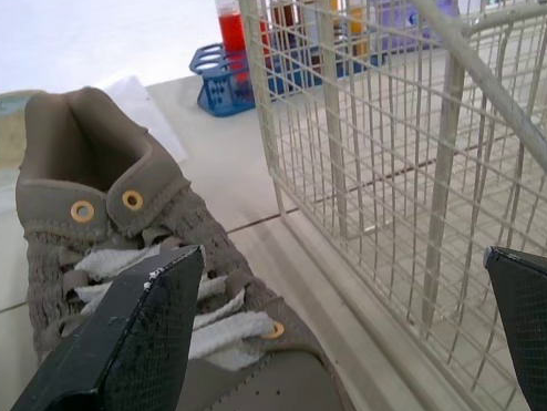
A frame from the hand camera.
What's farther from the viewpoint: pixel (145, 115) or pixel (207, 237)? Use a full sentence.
Comparing pixel (145, 115) with pixel (207, 237), the object at greater depth is pixel (145, 115).
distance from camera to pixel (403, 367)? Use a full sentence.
In this image, the depth of pixel (403, 367) is roughly 18.6 cm.
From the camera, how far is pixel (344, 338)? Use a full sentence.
The z-distance from the camera to pixel (344, 338) is 20.4 cm.
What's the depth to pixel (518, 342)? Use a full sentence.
The distance from the camera to pixel (518, 342) is 8.2 cm.
